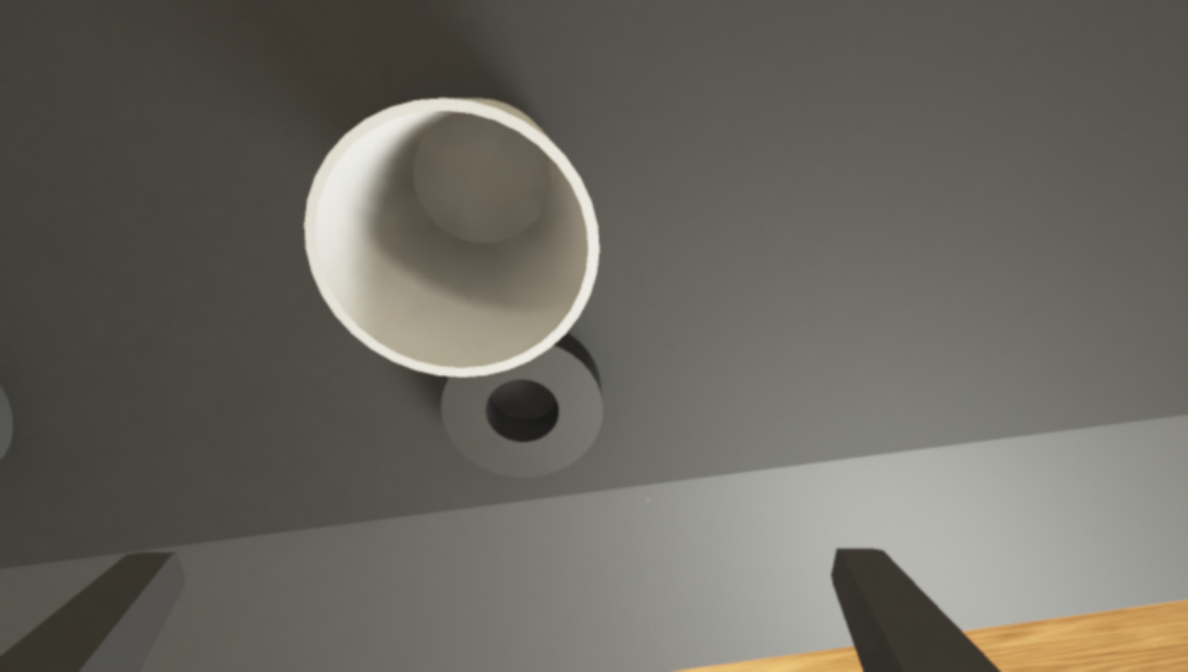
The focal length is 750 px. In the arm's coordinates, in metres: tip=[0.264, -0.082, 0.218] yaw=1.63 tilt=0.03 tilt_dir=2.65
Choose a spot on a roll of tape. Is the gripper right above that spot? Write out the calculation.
Roll of tape: at (531, 436)
Going straight down, the gripper lands at: (542, 206)
Gap right in the picture ≈ -0.007 m
Gap up in the picture ≈ -0.103 m
Picture right, in the arm's axes = (cos(yaw), sin(yaw)) = (cos(1.63), sin(1.63)) = (-0.059, 0.998)
Picture up, in the arm's axes = (-sin(yaw), cos(yaw)) = (-0.998, -0.059)
Move = gap right × picture right + gap up × picture up = -0.007 × (-0.059, 0.998) + (-0.103) × (-0.998, -0.059) = (0.103, -0.001) m
Target = tip + move = (0.264, -0.082) + (0.103, -0.001) = (0.367, -0.083) m
Length of the move = √(0.103² + (-0.001)²) = 0.103 m
Lined up (within 0.02 m)? 0.103 ≥ 0.02, so no
